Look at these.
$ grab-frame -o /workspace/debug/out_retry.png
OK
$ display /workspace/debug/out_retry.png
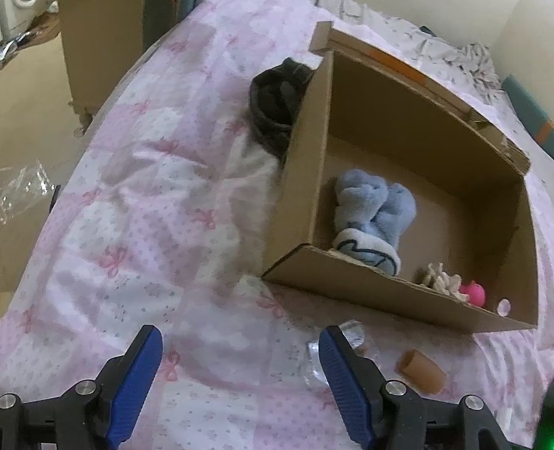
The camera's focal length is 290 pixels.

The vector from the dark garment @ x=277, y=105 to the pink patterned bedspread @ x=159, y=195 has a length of 6.6 inches.
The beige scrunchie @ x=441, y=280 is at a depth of 10.1 inches.
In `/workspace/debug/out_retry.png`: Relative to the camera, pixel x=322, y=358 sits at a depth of 4.3 inches.
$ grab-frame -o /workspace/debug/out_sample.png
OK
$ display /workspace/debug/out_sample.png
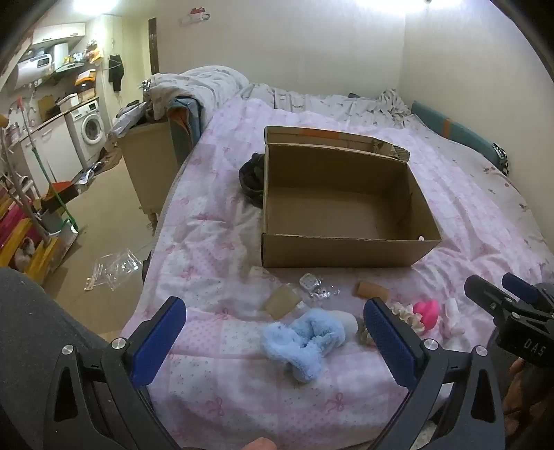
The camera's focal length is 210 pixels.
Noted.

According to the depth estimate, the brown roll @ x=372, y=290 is 11.2 inches from the camera.
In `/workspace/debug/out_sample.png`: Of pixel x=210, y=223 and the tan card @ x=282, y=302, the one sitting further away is pixel x=210, y=223.
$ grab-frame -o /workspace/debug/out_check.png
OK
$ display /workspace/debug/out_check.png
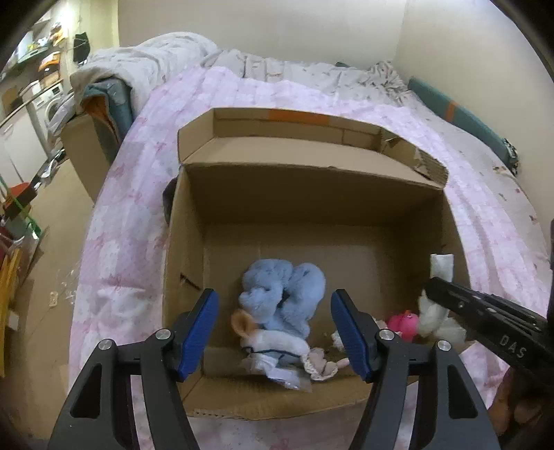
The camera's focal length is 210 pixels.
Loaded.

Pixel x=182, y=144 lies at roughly 6.2 inches from the camera.
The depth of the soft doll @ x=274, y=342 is 6.7 inches.
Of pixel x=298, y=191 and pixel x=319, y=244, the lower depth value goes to pixel x=298, y=191.
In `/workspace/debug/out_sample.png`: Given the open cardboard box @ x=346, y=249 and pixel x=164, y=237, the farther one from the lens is pixel x=164, y=237.
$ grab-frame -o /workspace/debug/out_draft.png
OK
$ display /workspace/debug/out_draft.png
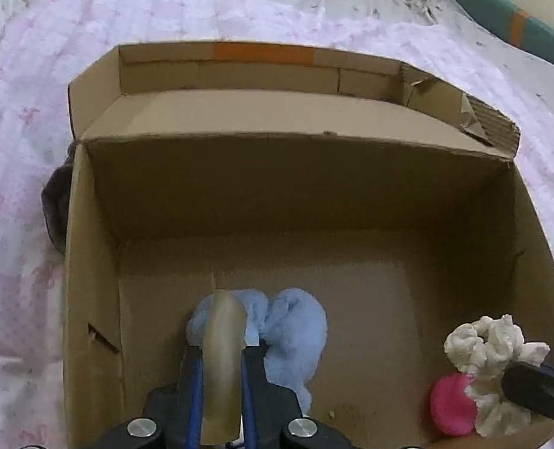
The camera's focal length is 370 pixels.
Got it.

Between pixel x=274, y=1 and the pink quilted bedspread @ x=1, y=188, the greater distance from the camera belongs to pixel x=274, y=1.
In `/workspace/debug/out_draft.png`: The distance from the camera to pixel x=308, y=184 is 8.7 inches.
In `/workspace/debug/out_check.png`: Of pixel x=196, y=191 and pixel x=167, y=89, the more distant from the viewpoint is pixel x=167, y=89.
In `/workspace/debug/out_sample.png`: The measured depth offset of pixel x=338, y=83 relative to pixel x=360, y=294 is 43.8 inches.
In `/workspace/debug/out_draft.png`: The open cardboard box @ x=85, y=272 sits 5.7 inches from the camera.
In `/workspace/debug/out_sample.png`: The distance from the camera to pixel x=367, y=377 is 7.5 inches.
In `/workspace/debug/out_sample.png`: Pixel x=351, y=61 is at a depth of 49.2 inches.
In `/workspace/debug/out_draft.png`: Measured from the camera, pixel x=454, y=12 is 43.3 inches away.
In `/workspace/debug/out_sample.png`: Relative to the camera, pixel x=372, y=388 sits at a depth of 7.1 inches.
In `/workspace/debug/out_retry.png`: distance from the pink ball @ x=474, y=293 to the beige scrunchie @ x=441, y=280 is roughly 2.0 inches
